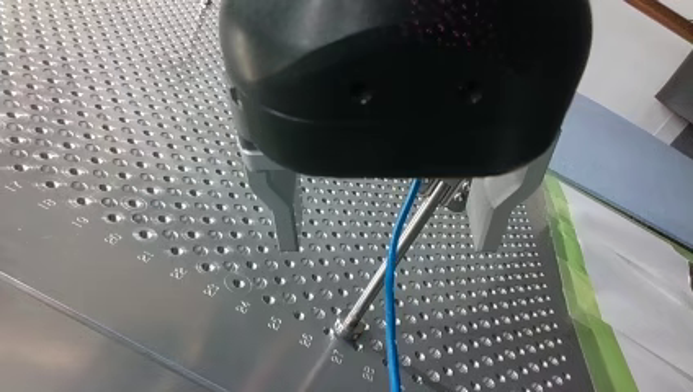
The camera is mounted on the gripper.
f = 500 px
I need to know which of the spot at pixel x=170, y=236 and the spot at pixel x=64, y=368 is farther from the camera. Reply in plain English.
Of the pair the spot at pixel x=170, y=236 and the spot at pixel x=64, y=368, the one farther out is the spot at pixel x=170, y=236.
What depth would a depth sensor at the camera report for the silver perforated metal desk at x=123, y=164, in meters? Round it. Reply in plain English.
Relative to the camera, the silver perforated metal desk at x=123, y=164 sits at a depth of 0.33 meters.
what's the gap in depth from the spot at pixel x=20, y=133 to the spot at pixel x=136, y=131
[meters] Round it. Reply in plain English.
The depth of the spot at pixel x=136, y=131 exceeds that of the spot at pixel x=20, y=133 by 0.06 meters.
